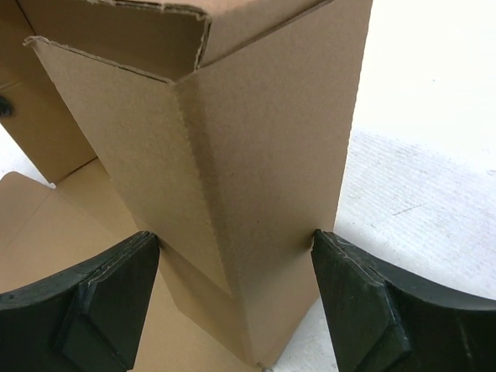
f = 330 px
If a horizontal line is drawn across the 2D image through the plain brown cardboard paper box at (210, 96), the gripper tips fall below it.
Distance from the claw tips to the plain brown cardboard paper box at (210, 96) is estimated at 9 centimeters.
